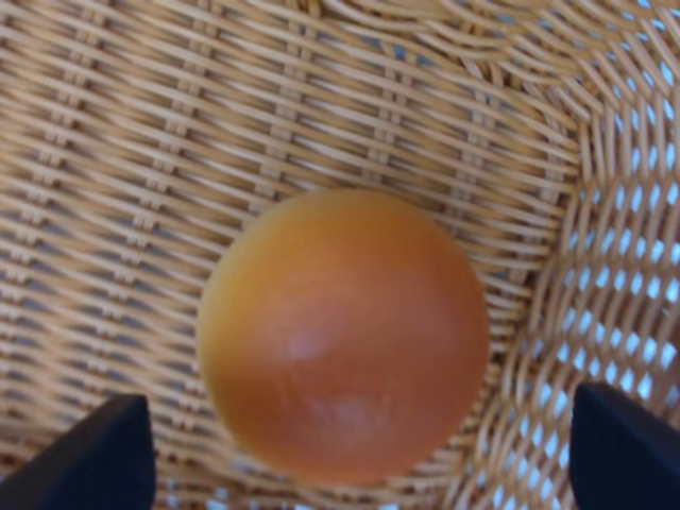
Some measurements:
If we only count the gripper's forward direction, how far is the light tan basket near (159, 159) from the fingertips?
about 6.1 centimeters
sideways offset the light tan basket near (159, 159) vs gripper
left: 5.0 centimeters
